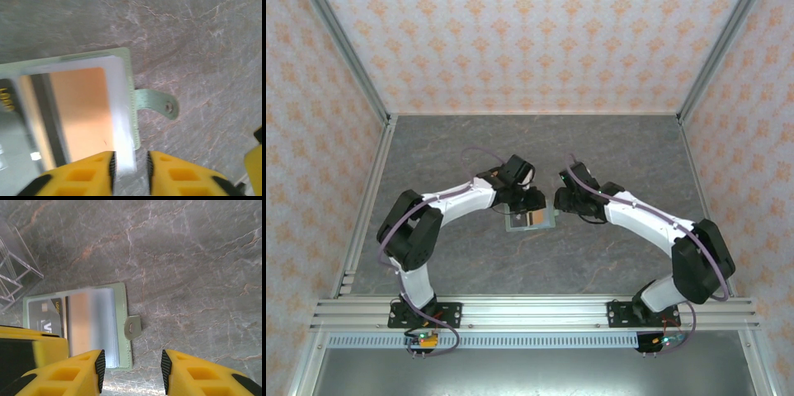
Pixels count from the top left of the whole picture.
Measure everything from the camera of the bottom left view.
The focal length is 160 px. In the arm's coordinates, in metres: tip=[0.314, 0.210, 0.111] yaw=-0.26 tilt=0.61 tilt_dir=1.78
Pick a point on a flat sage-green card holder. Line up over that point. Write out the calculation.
Flat sage-green card holder: at (121, 302)
Spot straight below the gripper: (157, 333)
Error right in the image ≈ -0.044 m
Error up in the image ≈ 0.037 m
Image right, in the arm's axes = (cos(yaw), sin(yaw)) = (cos(-0.26), sin(-0.26)) = (0.966, -0.257)
Image up, in the arm's axes = (-sin(yaw), cos(yaw)) = (0.257, 0.966)
Move = error right * image right + error up * image up = -0.044 * (0.966, -0.257) + 0.037 * (0.257, 0.966) = (-0.033, 0.047) m
Target = tip + move = (0.314, 0.210) + (-0.033, 0.047) = (0.281, 0.257) m
Distance to move = sqrt((-0.033)^2 + 0.047^2) = 0.057 m
Lined up to begin with (within 0.02 m)? 0.057 >= 0.02, so no
